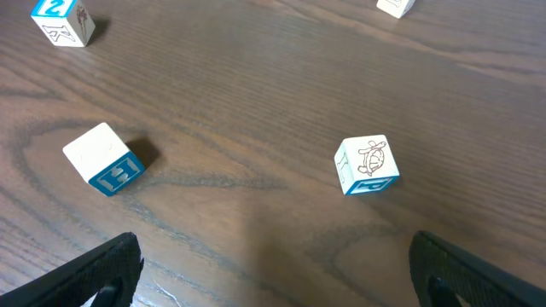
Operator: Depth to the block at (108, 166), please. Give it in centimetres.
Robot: 16.7 centimetres.
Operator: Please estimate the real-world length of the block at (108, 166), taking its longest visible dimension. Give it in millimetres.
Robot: 42 millimetres.
